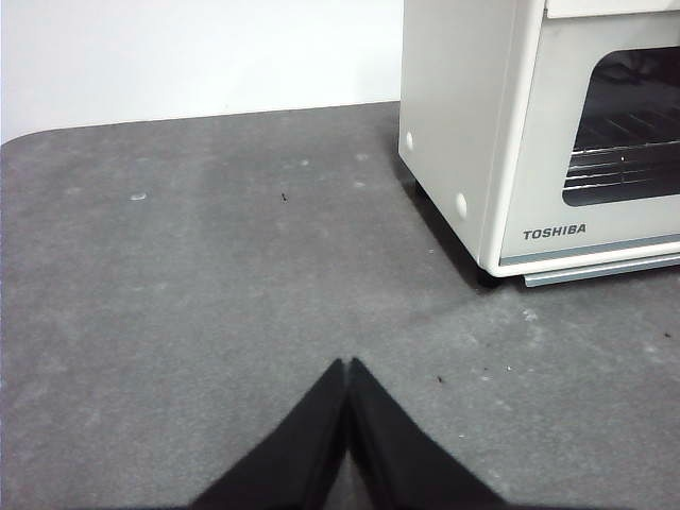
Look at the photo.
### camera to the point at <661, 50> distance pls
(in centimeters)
24.4 centimeters

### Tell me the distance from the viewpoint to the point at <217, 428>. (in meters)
0.249 meters

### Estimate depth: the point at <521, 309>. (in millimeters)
319 millimeters

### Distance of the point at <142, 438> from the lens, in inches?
9.7 inches

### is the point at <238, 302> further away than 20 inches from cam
no

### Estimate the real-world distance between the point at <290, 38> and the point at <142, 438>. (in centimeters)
54.4 centimeters

